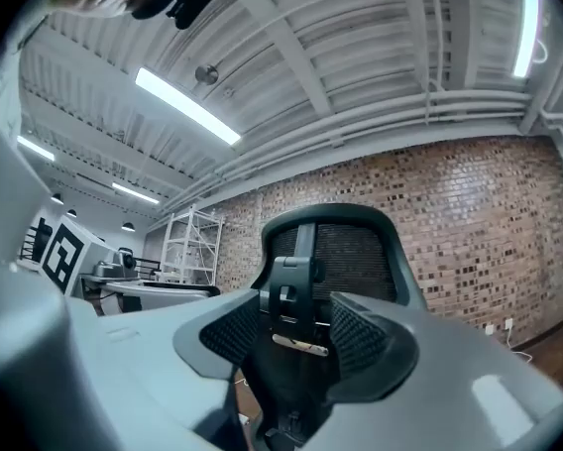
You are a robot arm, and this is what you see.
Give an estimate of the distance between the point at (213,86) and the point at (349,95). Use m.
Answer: approximately 1.620 m
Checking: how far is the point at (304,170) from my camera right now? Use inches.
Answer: approximately 77.3 in
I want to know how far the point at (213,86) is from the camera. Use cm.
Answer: approximately 130.9 cm
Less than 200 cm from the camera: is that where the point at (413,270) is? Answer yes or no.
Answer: yes
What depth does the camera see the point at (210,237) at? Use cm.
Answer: approximately 287.3 cm
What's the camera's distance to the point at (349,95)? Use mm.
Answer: approximately 1299 mm
